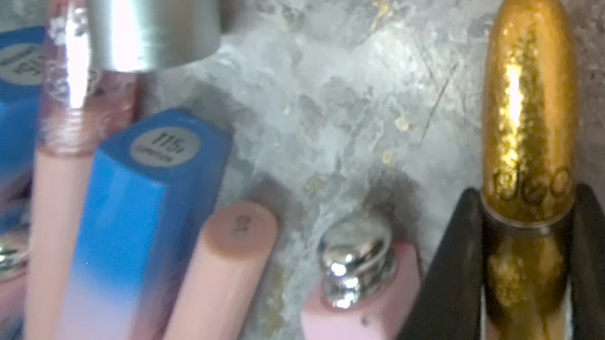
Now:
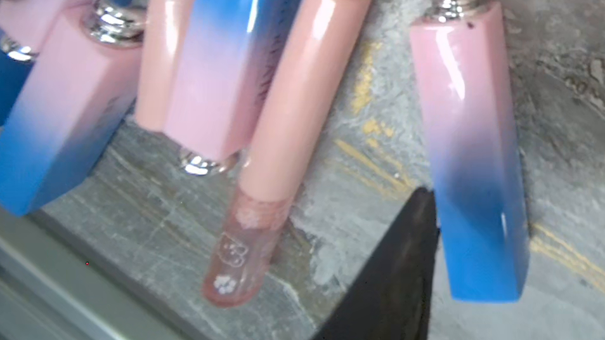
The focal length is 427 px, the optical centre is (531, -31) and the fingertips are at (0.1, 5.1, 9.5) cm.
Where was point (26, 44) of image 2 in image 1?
out of view
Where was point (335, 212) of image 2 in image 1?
out of view
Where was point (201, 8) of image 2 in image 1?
[79, 273]
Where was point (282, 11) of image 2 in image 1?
[175, 263]
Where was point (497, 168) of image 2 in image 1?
out of view
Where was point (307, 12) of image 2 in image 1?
[195, 281]
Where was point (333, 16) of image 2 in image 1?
[223, 284]
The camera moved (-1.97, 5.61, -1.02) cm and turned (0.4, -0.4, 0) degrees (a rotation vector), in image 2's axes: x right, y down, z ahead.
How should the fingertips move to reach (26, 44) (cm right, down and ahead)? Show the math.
In image 1: out of view, so can't triangulate
Depth by eye: about 11.9 cm
Right of the camera = (x - centre x) * depth / focal length = (26 - 531) * 11.9 / 427 = -14.1 cm
Down from the camera = (y - centre y) * depth / focal length = (44 - (-31)) * 11.9 / 427 = 2.1 cm
From the fingertips = (right, down, depth) - fingertips = (-14.1, 2.1, 11.9) - (0.1, 5.1, 9.5) = (-14.2, -3.0, 2.4) cm
Is that point where the fingertips would close? no
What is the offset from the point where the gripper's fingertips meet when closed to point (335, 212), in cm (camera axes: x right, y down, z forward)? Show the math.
In image 1: out of view, so can't triangulate
Depth by eye: about 13.5 cm
Right of the camera: about -6.2 cm
Down from the camera: about 7.2 cm
From the fingertips = (right, down, depth) - fingertips = (-6.2, 7.2, 13.5) - (0.1, 5.1, 9.5) = (-6.3, 2.1, 4.0) cm
Is that point where the fingertips would close? no
